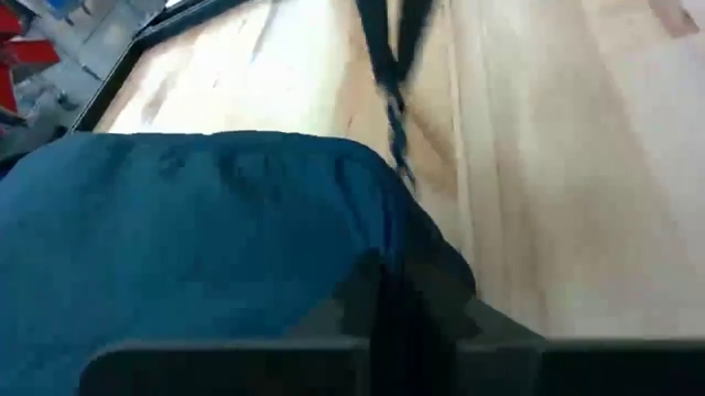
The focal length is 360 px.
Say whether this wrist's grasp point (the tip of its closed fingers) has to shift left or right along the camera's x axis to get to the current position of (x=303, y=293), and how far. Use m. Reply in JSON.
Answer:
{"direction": "left", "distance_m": 0.032}

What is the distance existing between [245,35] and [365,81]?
0.841 feet

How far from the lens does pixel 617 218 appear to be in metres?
0.170

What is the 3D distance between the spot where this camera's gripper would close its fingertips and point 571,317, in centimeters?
10.3

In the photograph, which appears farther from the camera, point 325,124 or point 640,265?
point 325,124

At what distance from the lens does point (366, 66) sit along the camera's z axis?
1.054 feet

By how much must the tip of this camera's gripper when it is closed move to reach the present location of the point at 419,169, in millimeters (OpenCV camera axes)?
(32, -40, 125)

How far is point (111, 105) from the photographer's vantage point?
55.2 centimetres

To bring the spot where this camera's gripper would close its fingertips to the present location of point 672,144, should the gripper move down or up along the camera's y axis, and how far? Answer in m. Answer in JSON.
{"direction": "up", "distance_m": 0.048}

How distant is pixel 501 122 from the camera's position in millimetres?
228

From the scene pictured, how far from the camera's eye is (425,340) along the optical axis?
0.072m

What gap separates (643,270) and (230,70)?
1.439 ft

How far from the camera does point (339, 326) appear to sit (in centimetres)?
6.2

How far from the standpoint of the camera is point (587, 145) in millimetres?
196

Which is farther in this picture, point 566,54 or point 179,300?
point 566,54

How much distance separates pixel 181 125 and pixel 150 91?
154 mm

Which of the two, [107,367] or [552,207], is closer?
[107,367]

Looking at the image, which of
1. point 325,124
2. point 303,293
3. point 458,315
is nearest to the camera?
point 458,315

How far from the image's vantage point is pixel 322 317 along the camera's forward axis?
0.213 feet

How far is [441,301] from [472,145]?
0.175 m

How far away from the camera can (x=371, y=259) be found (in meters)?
0.098

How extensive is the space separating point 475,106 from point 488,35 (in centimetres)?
7.5

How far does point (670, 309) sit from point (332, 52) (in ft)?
1.078

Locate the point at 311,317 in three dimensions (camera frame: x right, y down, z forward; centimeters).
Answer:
(-0.8, 2.1, 6.5)

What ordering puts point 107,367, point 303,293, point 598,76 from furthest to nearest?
point 598,76 > point 303,293 > point 107,367

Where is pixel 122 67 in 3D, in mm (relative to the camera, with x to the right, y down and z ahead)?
(-395, -228, 599)

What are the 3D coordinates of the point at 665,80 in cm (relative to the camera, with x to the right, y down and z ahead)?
(17.3, -6.8, 19.7)
